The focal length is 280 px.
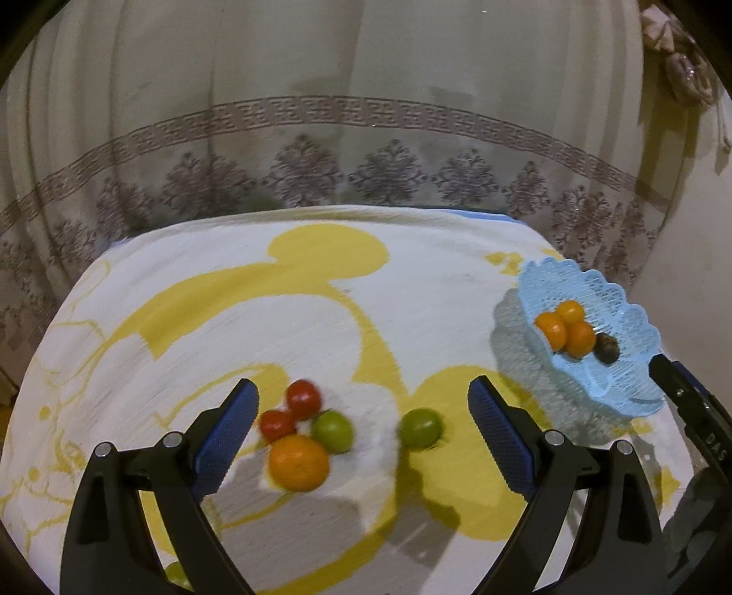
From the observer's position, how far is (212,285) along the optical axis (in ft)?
0.920

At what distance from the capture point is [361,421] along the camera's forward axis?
0.198 meters

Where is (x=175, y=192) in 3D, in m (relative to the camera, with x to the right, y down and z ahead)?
(-0.338, -0.198, 0.397)

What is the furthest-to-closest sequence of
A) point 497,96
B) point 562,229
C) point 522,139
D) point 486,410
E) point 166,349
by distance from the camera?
point 562,229, point 522,139, point 497,96, point 166,349, point 486,410

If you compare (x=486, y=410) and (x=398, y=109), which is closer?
(x=486, y=410)

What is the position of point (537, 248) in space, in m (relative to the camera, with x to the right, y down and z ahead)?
(0.285, -0.087, 0.389)

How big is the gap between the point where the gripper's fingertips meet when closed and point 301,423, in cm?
9.4

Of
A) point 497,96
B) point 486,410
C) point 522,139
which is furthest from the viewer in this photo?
point 522,139

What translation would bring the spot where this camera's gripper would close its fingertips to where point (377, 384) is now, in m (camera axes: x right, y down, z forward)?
(0.012, 0.032, 0.092)

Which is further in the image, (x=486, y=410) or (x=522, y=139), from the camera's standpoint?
(x=522, y=139)

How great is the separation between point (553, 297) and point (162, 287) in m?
0.465

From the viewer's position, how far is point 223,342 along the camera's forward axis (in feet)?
0.772

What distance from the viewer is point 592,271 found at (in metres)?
0.269

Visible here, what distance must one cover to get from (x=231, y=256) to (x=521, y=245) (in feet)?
1.362

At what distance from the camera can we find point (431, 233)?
39.6 cm

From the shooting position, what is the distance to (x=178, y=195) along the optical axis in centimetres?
40.3

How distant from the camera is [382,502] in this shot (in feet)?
0.500

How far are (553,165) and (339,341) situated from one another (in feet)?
1.894

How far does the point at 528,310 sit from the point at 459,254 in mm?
167

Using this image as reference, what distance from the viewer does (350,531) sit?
136 mm

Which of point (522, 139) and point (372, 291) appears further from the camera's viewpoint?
point (522, 139)

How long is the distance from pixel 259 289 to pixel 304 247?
0.093 metres

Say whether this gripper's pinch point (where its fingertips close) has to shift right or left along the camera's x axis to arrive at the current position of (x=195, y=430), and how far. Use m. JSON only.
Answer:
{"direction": "left", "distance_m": 0.053}

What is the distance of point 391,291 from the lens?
301mm

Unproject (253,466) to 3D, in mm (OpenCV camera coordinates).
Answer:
(-77, 116, 162)

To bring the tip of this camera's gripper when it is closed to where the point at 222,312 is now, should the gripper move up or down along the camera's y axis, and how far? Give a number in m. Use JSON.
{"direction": "up", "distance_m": 0.024}

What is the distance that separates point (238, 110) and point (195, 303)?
0.290 meters
